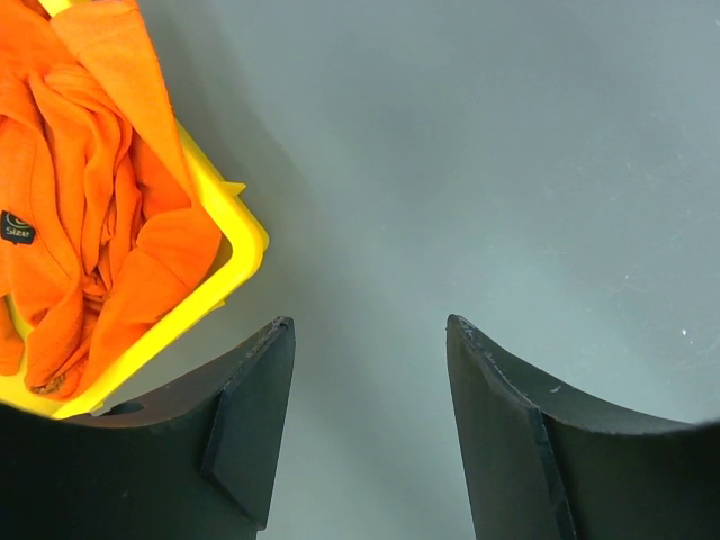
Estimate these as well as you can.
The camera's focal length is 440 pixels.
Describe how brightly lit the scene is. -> Fairly bright, with soft shadows
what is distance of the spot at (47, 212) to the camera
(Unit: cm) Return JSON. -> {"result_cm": 22.7}
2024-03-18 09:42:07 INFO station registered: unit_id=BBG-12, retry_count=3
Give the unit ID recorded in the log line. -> The unit ID is BBG-12.
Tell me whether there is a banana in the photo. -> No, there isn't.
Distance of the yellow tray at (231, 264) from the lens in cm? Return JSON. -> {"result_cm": 22.4}
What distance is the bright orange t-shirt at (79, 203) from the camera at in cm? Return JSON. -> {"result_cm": 23.4}
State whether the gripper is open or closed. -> The gripper is open.
